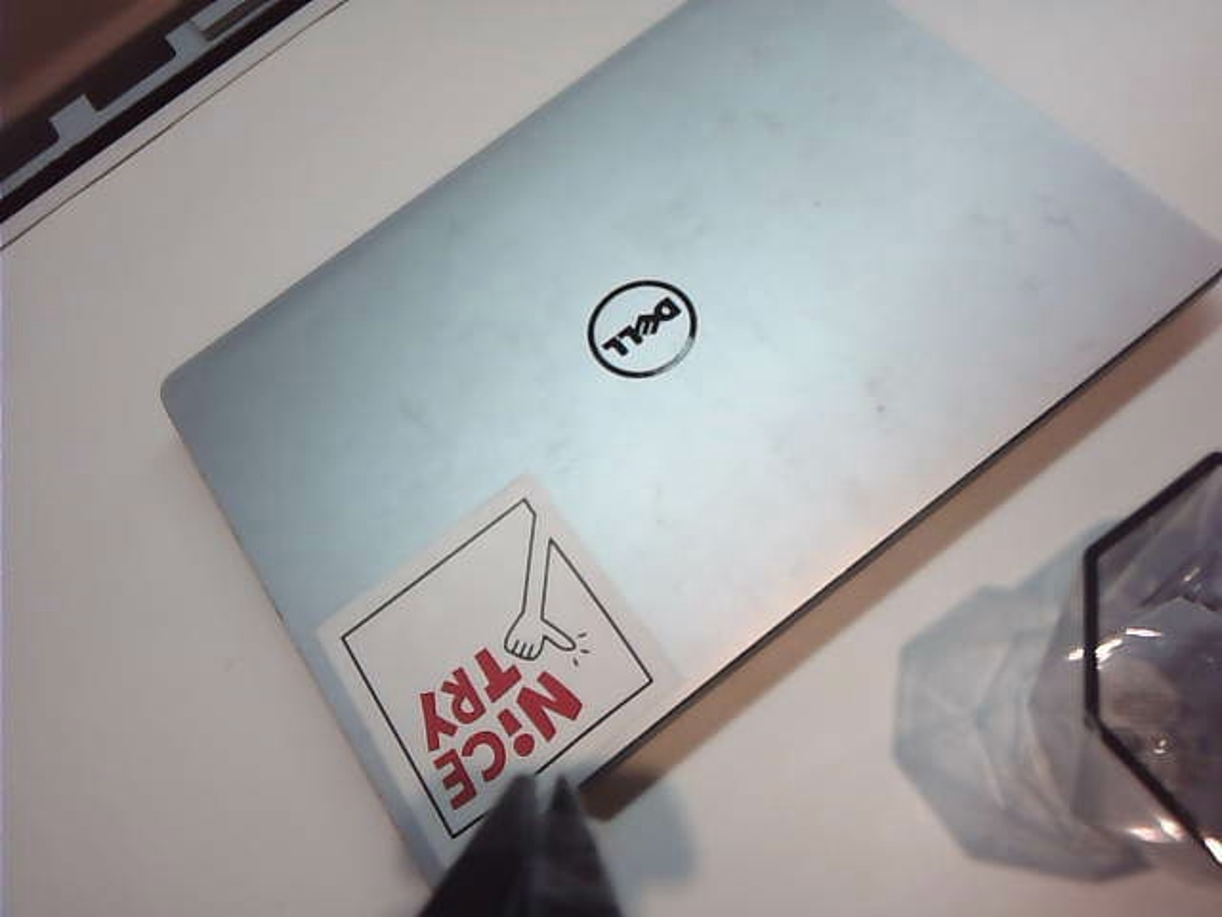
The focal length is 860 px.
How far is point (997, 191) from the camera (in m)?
0.307
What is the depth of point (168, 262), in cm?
39.8
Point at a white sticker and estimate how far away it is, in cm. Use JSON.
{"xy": [501, 660], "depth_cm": 27.9}
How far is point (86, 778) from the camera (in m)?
0.313
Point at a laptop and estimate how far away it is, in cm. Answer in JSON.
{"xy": [764, 268], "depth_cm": 31.4}
